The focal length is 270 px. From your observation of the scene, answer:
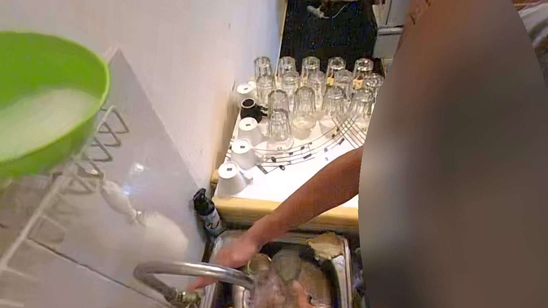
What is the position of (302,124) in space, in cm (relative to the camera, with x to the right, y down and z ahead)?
(10.1, -10.5, 95.8)

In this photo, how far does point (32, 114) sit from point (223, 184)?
0.519m

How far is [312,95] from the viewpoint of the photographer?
0.883m

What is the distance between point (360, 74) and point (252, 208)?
1.995 feet

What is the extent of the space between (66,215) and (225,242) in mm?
492

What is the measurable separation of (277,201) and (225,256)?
226mm

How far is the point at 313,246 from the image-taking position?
30.61 inches

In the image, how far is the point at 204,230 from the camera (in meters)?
0.793

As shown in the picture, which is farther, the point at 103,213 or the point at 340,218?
the point at 340,218

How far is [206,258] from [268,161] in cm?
34.2

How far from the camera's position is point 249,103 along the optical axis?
0.941 metres

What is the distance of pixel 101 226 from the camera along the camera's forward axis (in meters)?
0.410

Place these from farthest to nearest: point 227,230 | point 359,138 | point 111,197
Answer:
point 359,138, point 227,230, point 111,197

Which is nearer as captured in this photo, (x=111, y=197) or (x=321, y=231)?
(x=111, y=197)

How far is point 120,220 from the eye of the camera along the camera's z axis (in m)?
0.419

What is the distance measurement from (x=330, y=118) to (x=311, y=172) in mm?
210

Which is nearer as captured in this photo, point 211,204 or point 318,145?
point 211,204

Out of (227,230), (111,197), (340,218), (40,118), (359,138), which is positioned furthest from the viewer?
(359,138)

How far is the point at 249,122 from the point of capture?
36.09 inches

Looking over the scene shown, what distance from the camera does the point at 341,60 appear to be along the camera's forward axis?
0.959m

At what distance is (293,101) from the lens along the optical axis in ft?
3.094

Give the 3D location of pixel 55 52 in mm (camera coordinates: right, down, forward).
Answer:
(-216, -101, 269)

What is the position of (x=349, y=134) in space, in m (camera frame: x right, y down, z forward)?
(0.253, -0.065, 0.916)
